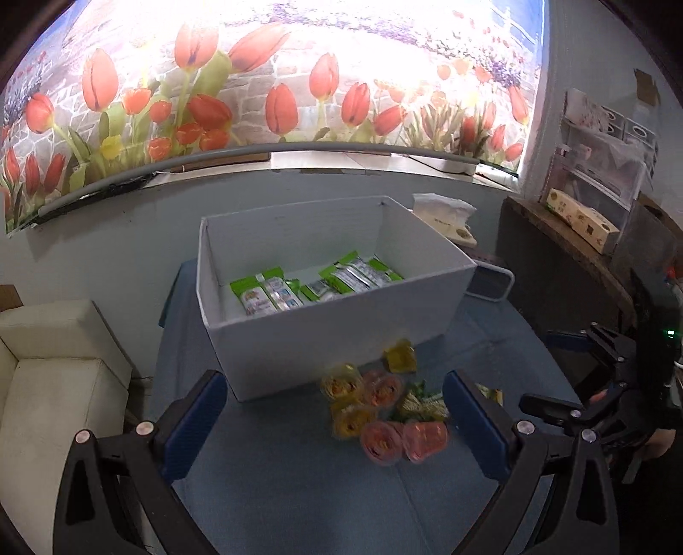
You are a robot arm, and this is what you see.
What's the depth of pixel column 300, row 180 in this frame? In inches, please. Just the number.
19.6
What's the depth of pixel column 402, row 254 in this frame? In inches, please. Just the number.
16.0
What's the depth of pixel column 178, row 240 in this frame? In inches, please. Just the number.
19.6
What's the depth of pixel column 303, row 214 in this frame? In inches, please. Just the number.
14.5
What's the depth of pixel column 371, row 317 in this frame? In inches, please. Just the number.
9.7
